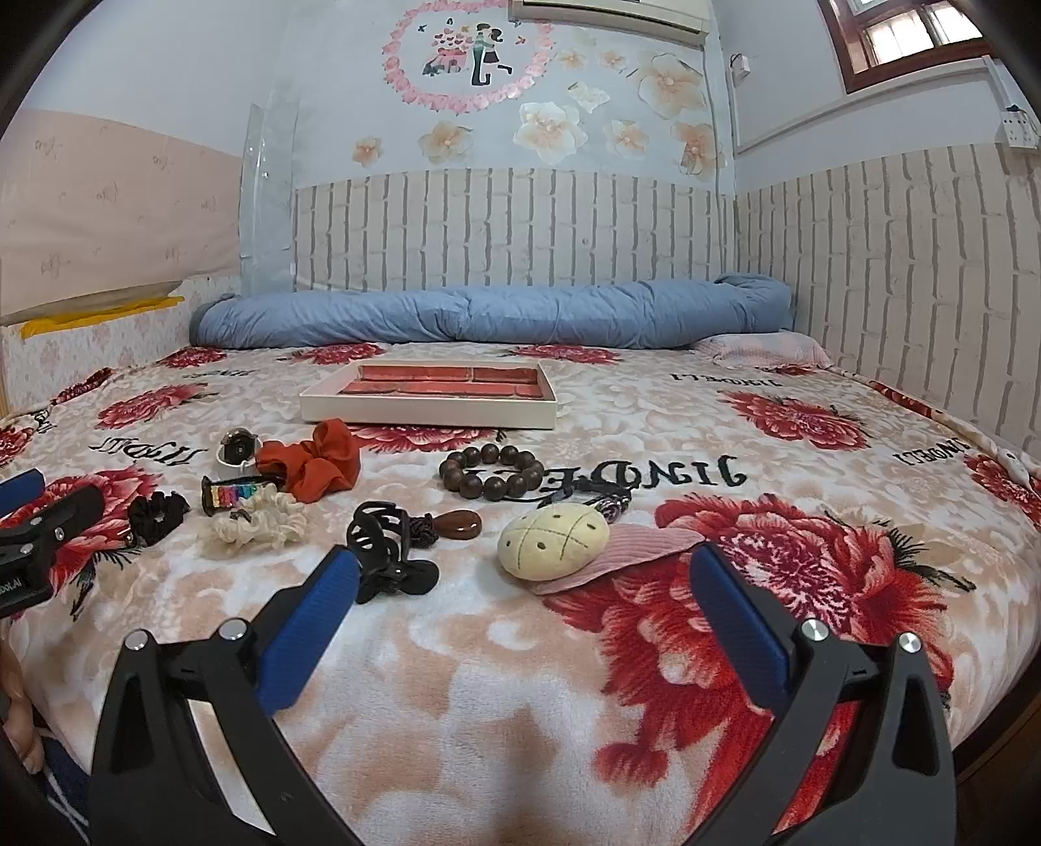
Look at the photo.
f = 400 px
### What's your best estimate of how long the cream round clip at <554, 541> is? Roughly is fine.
0.06 m.

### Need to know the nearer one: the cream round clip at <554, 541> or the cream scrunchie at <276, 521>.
The cream round clip.

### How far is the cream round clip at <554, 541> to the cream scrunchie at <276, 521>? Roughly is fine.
0.19 m.

